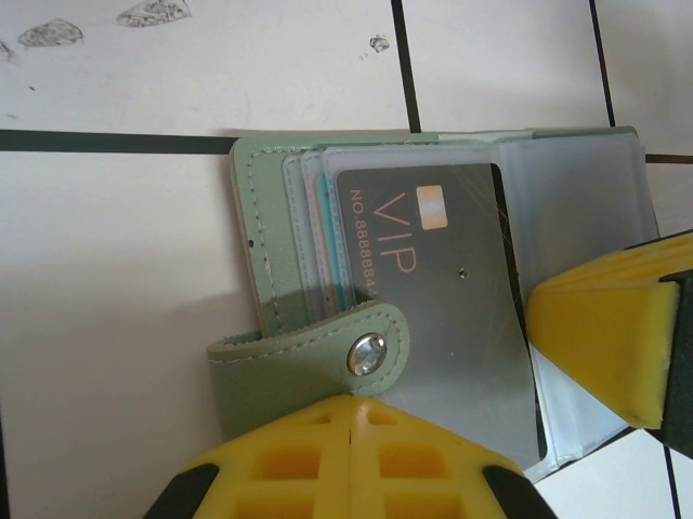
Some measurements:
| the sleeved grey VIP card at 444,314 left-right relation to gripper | right |
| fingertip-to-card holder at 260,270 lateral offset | 1.9cm to the left |
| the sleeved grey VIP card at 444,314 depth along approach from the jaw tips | 2.2cm |
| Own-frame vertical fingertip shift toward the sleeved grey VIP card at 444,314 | up |
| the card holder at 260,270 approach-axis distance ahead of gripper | 1.1cm |
